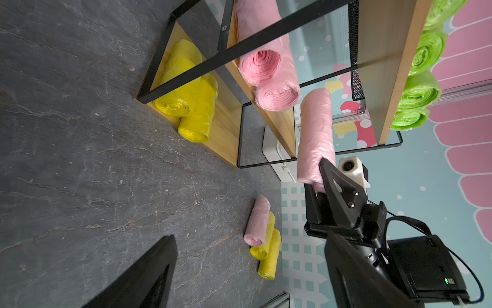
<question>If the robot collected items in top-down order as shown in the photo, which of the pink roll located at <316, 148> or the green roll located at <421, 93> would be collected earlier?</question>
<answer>The green roll</answer>
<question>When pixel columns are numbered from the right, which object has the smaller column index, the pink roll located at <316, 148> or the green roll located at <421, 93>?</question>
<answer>The green roll</answer>
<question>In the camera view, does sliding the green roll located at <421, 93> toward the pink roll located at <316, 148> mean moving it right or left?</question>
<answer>Left</answer>
